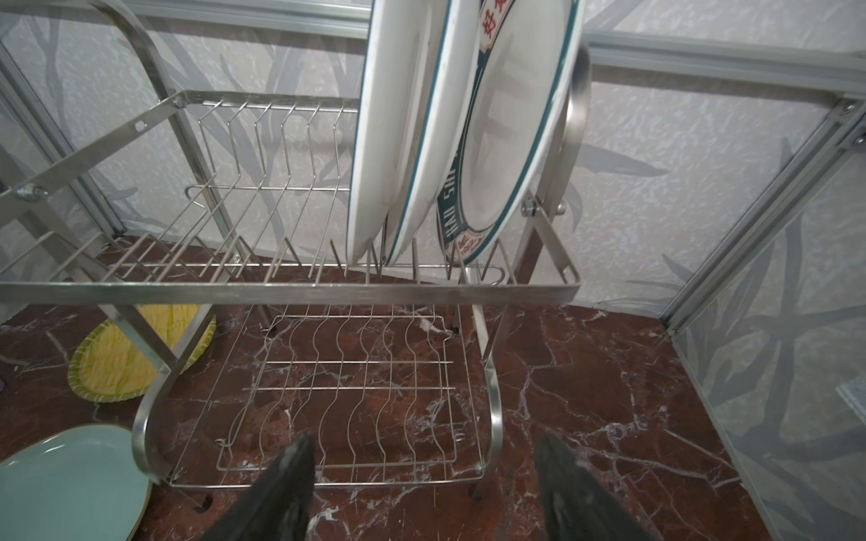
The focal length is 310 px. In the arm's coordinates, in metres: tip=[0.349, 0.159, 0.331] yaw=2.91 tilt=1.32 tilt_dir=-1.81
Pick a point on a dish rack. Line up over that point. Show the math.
Dish rack: at (368, 367)
Where the gripper would land: below the image
Error right in the image ~ -0.073 m
Error up in the image ~ 0.231 m
Image right, in the arm's axes = (cos(yaw), sin(yaw)) = (cos(2.91), sin(2.91)) = (-0.973, 0.230)
Image up, in the arm's axes = (-sin(yaw), cos(yaw)) = (-0.230, -0.973)
Move = error right * image right + error up * image up = -0.073 * (-0.973, 0.230) + 0.231 * (-0.230, -0.973) = (0.018, -0.242) m
Target = tip + move = (0.349, 0.159) + (0.018, -0.242) = (0.367, -0.083) m
Distance to move = sqrt(0.018**2 + (-0.242)**2) = 0.243 m
Lined up before moving (within 0.02 m)? 0.243 >= 0.02, so no
